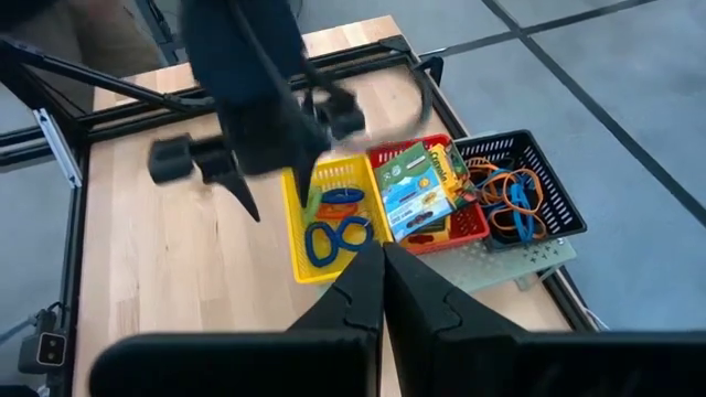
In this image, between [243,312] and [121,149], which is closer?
[243,312]

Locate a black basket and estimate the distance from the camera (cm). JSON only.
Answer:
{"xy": [519, 188], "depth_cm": 44.9}

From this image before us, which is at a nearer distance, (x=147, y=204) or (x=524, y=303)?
(x=524, y=303)

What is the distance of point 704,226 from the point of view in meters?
1.540

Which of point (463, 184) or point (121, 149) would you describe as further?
point (121, 149)

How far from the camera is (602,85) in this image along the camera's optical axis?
2.012m

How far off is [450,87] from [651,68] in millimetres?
1182

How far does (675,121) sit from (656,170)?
1.236ft

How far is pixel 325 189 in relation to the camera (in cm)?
50.5

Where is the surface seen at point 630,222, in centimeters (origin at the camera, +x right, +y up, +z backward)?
(123.0, -11.1, -156.6)

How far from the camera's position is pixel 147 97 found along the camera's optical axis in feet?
2.290

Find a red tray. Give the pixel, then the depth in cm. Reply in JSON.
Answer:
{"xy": [463, 225], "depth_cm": 43.6}

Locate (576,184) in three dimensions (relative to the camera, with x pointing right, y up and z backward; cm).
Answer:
(105.8, 5.8, -167.5)

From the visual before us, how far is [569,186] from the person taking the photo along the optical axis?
5.475 feet

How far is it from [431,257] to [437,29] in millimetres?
2282

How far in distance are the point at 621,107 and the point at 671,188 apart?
518 mm

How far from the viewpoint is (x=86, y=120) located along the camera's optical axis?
74.2 centimetres

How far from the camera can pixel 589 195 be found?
164.0cm

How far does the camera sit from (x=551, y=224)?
0.432 m
